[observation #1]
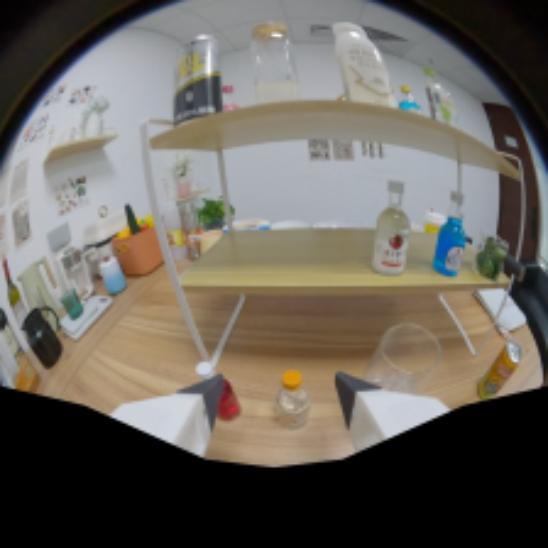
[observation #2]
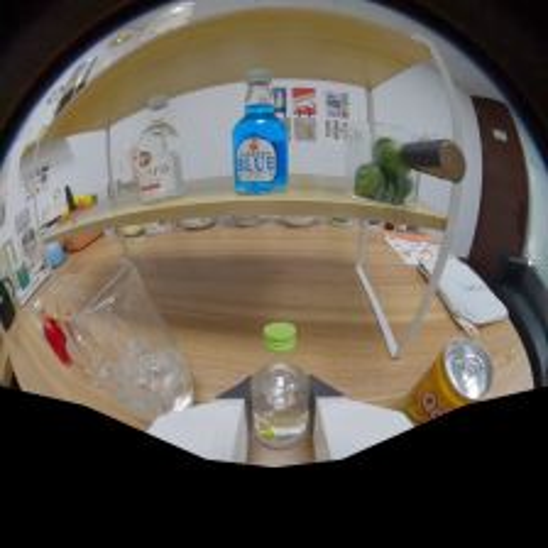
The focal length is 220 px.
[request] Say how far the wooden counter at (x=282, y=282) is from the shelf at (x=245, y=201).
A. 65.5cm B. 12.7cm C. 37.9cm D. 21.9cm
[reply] D
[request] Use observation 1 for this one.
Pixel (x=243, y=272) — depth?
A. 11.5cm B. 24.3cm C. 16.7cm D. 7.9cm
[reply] B
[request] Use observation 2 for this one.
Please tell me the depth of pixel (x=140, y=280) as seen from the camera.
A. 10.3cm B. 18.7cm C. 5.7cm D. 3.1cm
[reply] A
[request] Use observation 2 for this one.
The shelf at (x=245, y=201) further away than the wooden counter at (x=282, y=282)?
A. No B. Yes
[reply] A
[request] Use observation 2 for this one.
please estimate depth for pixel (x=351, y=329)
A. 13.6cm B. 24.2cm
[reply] B
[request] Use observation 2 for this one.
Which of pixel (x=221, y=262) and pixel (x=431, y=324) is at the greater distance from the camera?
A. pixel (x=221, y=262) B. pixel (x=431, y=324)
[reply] A
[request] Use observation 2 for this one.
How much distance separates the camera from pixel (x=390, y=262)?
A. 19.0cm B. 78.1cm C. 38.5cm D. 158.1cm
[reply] C
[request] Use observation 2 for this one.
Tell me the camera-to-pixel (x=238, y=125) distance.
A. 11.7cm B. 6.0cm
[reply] A
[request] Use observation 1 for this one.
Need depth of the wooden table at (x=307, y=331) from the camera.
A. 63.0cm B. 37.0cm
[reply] B
